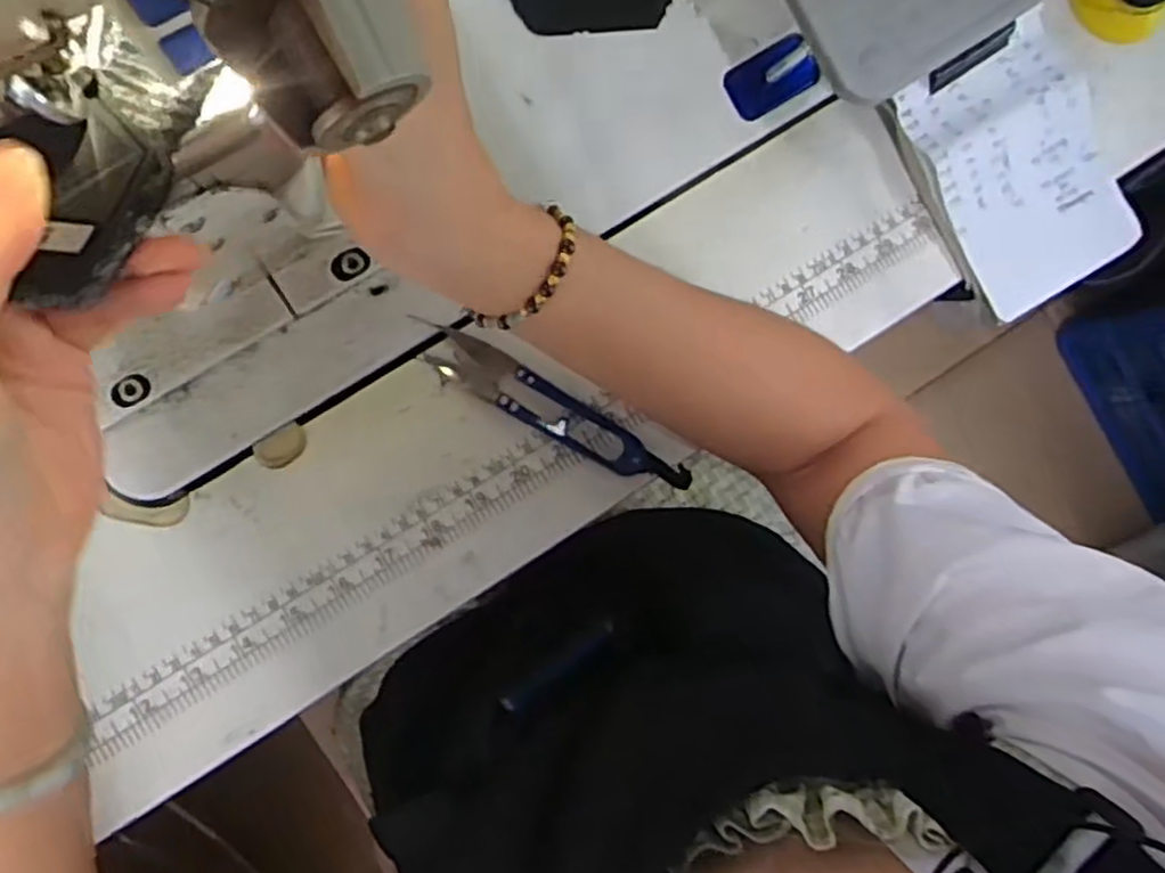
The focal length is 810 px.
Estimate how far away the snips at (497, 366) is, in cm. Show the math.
Edges: (425, 353), (679, 489)
Real size ~ 14.3 cm
Size in pixels = sqrt((679 - 425)**2 + (489 - 353)**2) = 288 px
Depth = focal length * real size / size in pixels = 810 * 14.3 / 288 = 40.2 cm
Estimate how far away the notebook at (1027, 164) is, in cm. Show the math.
Edges: (923, 80), (1049, 300)
Real size ~ 13.9 cm
Size in pixels = sqrt((1049 - 923)**2 + (300 - 80)**2) = 254 px
Depth = focal length * real size / size in pixels = 810 * 13.9 / 254 = 44.3 cm
